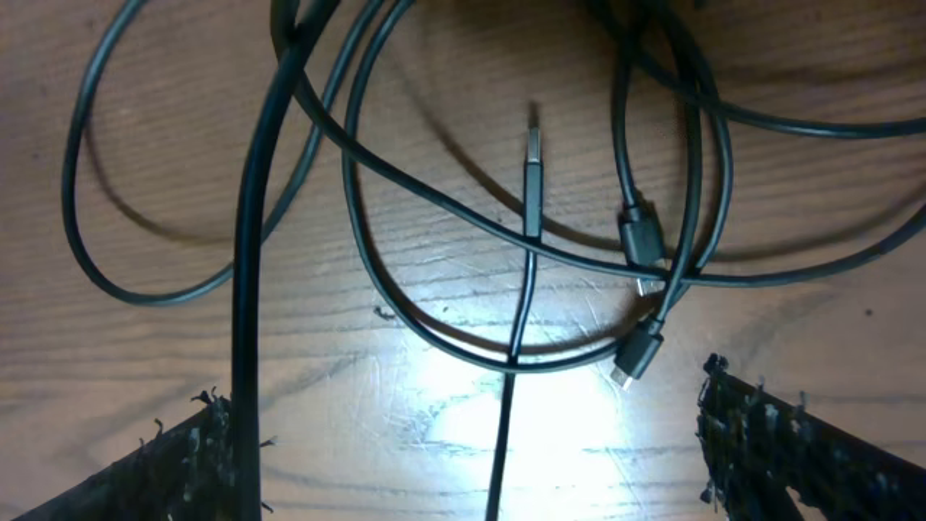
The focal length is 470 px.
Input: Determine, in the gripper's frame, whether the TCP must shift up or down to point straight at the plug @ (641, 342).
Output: down
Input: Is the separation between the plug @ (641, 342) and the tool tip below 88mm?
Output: nope
